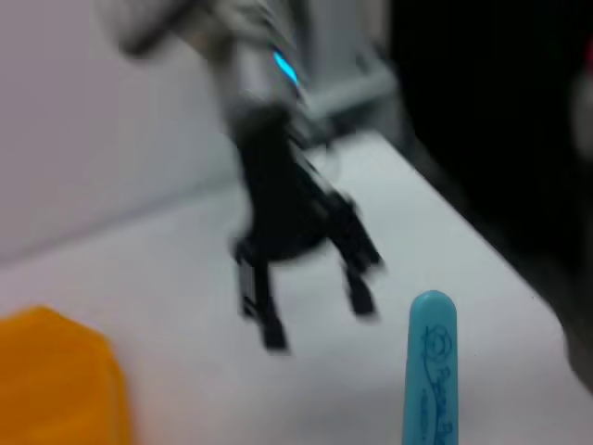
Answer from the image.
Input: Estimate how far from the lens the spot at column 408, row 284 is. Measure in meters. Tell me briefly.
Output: Roughly 0.536 m from the viewpoint.
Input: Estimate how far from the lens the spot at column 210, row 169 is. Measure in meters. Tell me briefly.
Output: Roughly 0.776 m from the viewpoint.
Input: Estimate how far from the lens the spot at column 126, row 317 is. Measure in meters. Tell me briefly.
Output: Roughly 0.595 m from the viewpoint.
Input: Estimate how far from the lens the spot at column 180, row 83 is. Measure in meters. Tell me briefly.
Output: Roughly 0.736 m from the viewpoint.
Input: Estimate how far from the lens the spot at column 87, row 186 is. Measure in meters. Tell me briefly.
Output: Roughly 0.762 m from the viewpoint.
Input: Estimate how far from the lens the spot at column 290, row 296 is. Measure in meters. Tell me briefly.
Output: Roughly 0.562 m from the viewpoint.
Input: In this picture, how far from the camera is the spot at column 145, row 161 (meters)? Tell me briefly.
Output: Roughly 0.771 m.
